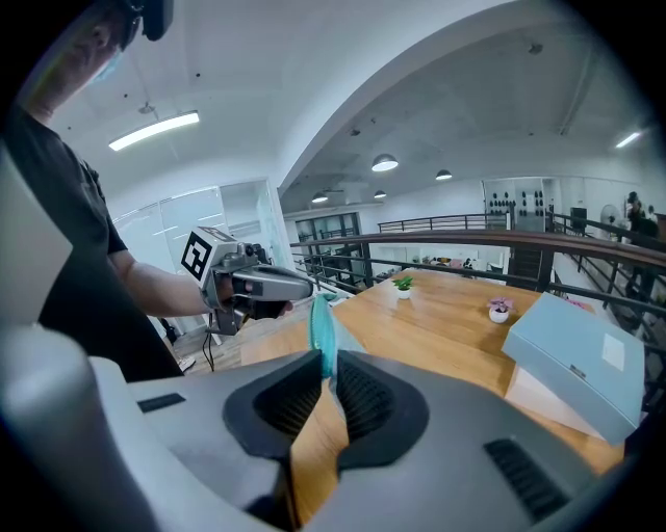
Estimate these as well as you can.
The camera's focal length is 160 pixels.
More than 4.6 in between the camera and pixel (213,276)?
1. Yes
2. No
1
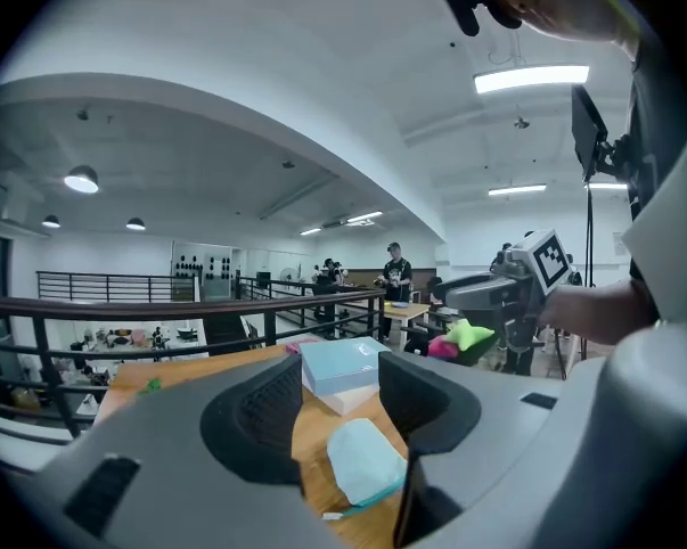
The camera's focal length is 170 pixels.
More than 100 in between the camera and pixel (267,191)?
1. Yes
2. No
1
